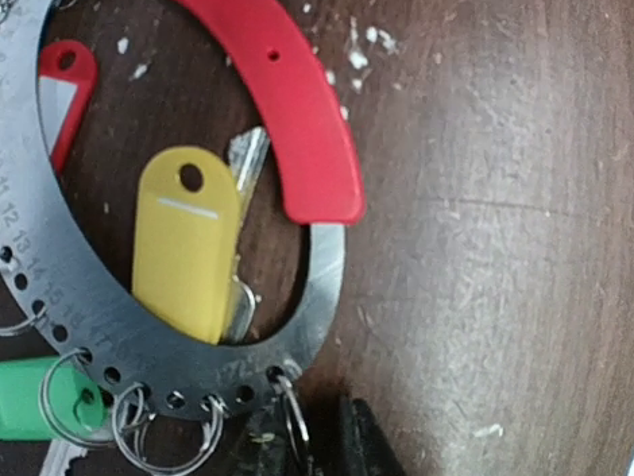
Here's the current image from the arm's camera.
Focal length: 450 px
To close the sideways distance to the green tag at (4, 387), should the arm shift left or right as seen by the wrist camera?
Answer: left
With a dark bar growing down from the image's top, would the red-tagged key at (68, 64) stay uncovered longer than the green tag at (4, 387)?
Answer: no
